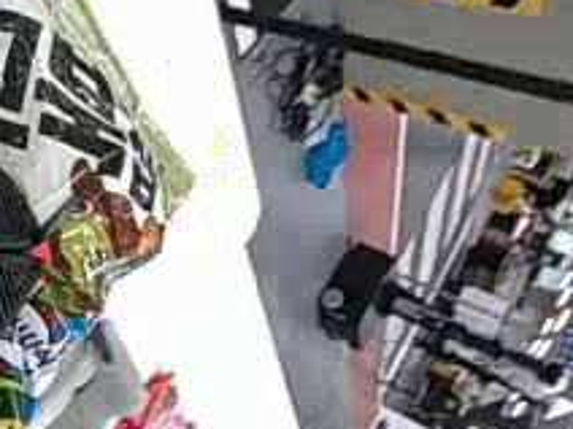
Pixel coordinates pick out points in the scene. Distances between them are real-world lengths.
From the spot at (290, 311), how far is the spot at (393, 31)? 172cm
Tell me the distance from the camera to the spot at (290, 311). 351cm
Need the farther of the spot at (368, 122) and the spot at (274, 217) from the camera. The spot at (368, 122)
